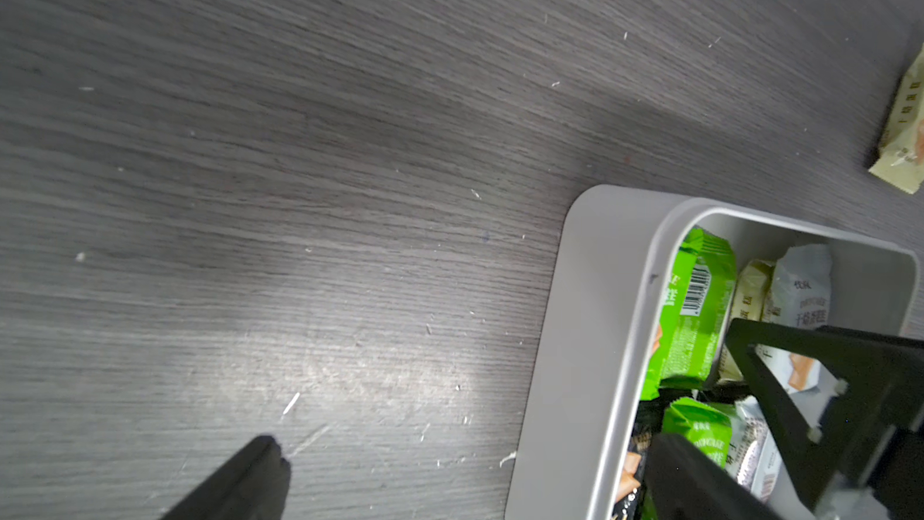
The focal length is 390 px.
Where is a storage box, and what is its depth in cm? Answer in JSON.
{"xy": [627, 226], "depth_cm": 15.2}
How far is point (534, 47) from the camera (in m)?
0.163
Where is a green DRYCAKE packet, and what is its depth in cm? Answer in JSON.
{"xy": [705, 304], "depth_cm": 20.2}
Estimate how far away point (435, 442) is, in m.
0.180
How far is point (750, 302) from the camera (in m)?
0.217
